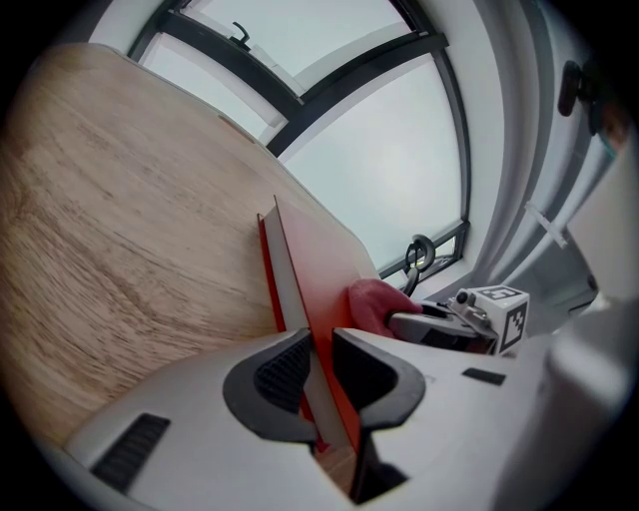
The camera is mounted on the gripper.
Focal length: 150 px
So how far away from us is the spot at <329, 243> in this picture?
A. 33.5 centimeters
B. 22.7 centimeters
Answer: B
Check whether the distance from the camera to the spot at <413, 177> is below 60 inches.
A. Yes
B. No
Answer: A
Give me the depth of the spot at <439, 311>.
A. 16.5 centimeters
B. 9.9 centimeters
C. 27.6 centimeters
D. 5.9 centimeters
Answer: A
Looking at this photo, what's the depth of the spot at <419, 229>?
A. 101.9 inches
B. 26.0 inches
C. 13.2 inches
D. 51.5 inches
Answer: D
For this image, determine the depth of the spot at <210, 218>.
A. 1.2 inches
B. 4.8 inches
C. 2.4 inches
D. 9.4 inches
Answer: B
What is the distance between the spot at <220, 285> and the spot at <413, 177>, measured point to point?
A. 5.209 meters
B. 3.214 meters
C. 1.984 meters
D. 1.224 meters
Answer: D
